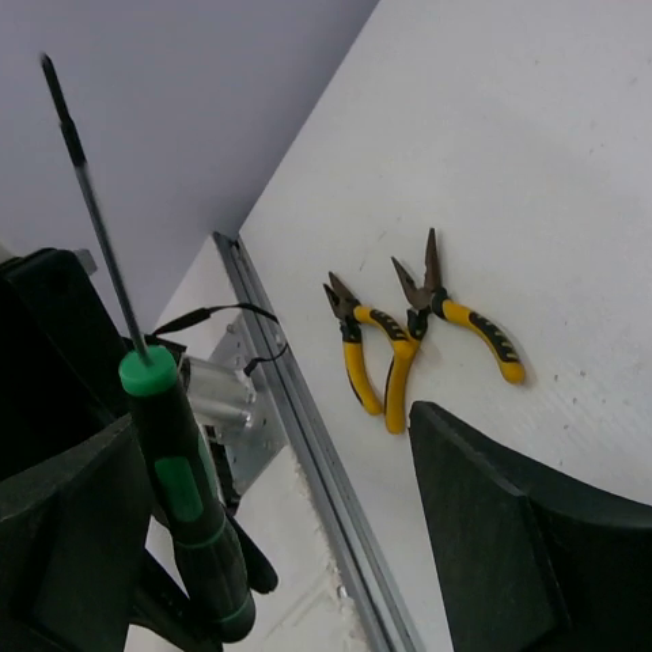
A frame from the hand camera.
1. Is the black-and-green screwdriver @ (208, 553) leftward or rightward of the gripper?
Left.
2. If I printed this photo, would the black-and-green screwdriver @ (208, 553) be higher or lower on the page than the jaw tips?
Lower.
